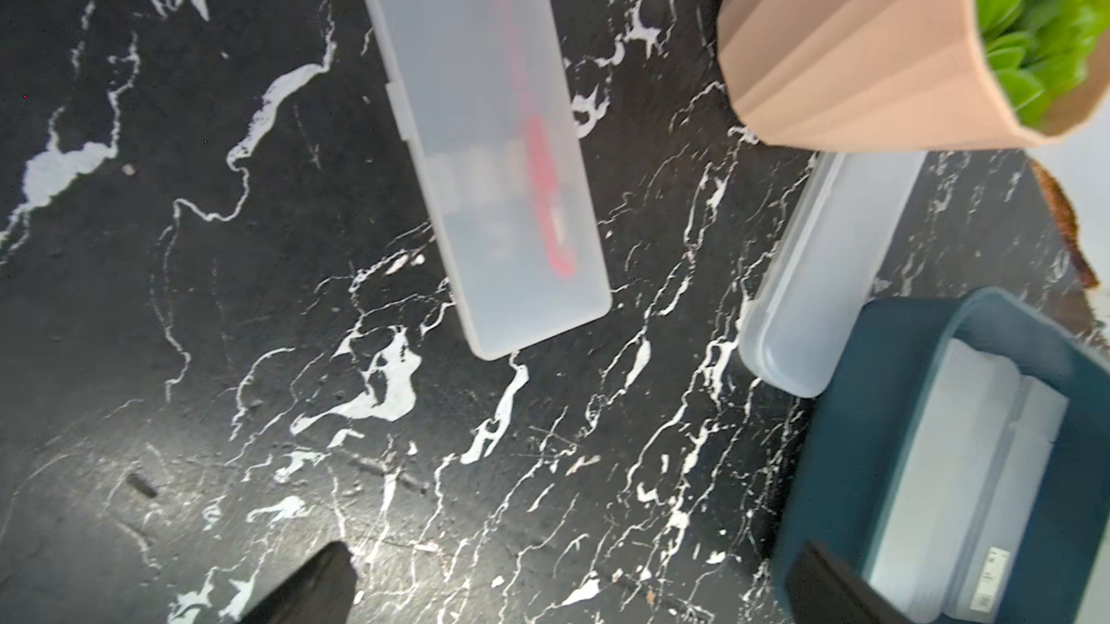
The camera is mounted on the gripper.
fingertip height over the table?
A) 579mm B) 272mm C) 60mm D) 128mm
D)
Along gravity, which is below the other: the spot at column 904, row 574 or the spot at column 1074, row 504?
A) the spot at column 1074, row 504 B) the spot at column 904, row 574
B)
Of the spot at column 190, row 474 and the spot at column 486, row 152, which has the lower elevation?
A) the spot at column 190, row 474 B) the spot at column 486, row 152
A)
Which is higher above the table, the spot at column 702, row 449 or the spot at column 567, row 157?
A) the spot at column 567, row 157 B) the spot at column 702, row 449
A)
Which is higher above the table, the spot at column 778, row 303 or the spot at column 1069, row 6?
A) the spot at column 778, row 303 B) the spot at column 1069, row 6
B)
